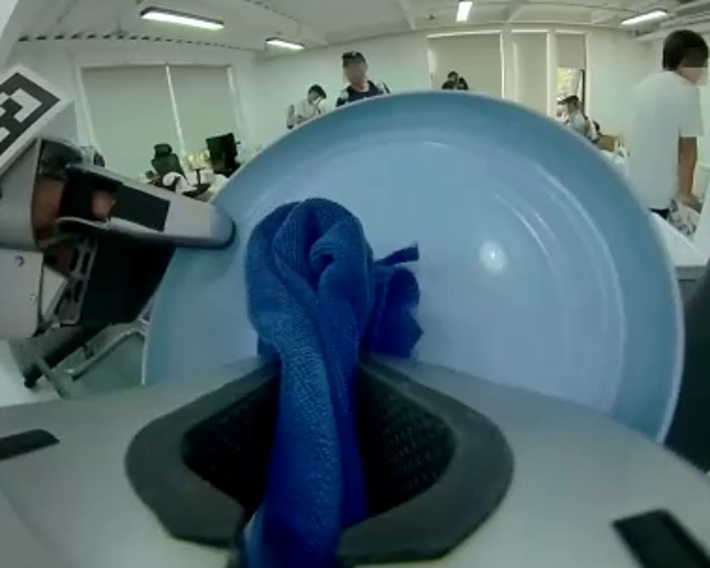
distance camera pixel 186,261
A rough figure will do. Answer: 170 mm
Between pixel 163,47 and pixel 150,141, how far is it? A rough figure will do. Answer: 1651 mm
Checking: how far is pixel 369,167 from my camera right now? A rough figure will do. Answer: 165 mm
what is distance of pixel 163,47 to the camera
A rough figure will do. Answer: 2928 mm
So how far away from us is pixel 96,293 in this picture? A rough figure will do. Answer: 144 mm
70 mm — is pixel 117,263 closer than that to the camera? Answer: no
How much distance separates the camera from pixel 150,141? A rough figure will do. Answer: 3536 mm
